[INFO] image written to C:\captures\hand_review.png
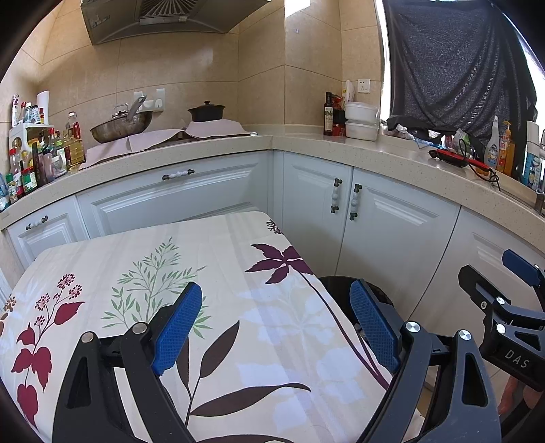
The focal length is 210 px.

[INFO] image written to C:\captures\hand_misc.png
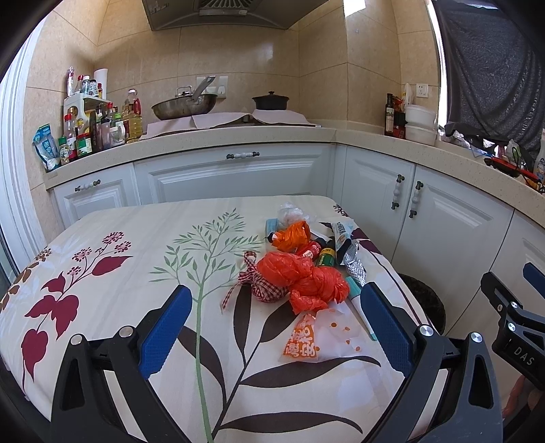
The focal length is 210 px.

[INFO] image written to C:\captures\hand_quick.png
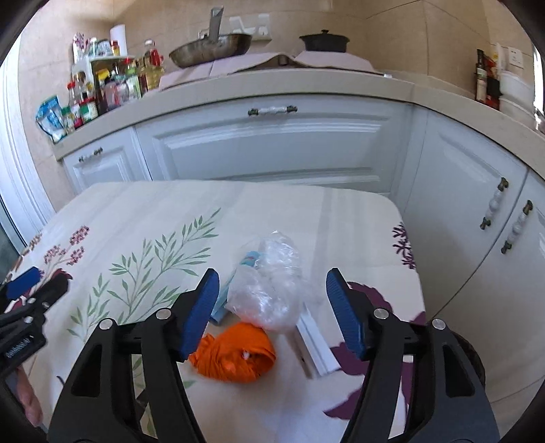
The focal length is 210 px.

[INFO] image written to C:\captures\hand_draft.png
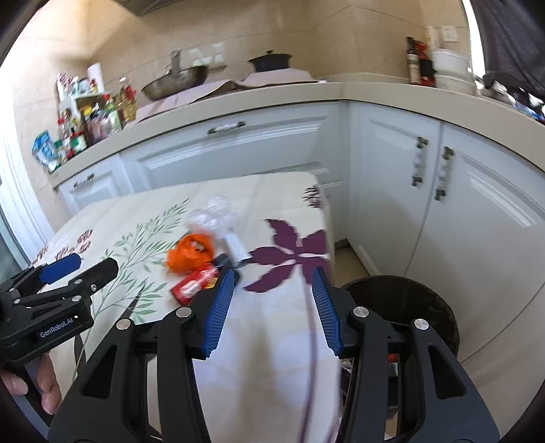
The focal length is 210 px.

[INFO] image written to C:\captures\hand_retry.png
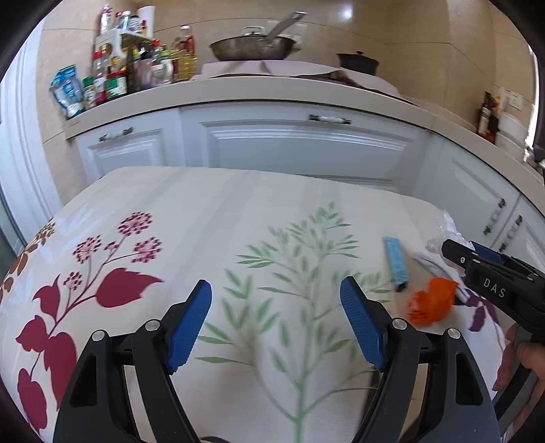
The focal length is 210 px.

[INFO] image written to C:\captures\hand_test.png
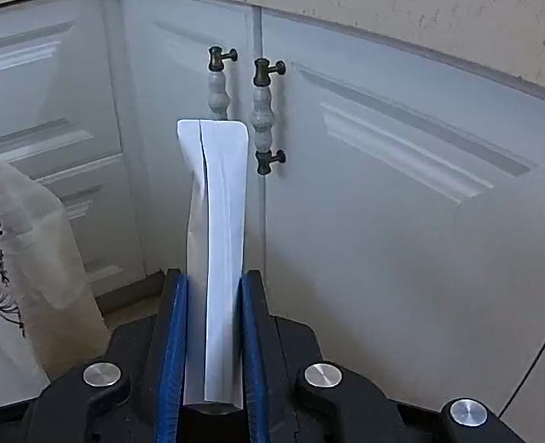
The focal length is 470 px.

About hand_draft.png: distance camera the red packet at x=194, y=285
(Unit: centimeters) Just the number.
18.1
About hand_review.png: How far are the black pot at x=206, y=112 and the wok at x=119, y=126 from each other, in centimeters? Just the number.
41.9
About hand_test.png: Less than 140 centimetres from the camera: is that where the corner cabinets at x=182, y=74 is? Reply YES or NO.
YES
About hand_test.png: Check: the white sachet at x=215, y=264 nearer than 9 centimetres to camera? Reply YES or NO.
NO
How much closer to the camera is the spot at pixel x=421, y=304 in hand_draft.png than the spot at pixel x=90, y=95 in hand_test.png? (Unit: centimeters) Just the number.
42.5
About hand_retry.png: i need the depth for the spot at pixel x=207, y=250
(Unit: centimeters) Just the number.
21.5
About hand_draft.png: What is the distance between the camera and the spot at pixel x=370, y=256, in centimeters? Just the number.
74.7
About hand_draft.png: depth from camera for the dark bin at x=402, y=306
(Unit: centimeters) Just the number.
35.5
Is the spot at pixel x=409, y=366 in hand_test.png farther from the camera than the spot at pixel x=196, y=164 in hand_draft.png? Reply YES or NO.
NO
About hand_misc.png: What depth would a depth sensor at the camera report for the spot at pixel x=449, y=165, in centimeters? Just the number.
37.8
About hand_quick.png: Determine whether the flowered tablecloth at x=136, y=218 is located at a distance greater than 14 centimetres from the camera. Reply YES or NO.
YES
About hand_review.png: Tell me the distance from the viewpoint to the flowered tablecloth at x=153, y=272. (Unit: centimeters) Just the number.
32.3
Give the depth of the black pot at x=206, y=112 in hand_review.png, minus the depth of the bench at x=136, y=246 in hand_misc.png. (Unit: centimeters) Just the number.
52.4
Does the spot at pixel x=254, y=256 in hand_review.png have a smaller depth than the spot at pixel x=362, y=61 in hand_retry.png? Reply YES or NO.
YES
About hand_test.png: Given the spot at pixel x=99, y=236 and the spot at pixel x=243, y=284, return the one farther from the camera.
spot at pixel x=99, y=236
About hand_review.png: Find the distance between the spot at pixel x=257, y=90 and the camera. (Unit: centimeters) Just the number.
98.3
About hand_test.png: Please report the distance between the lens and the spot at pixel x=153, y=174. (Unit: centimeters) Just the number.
82.7
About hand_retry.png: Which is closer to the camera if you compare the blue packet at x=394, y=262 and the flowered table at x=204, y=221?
blue packet
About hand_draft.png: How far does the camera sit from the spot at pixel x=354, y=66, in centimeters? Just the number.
62.1
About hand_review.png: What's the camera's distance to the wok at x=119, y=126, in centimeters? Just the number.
57.9
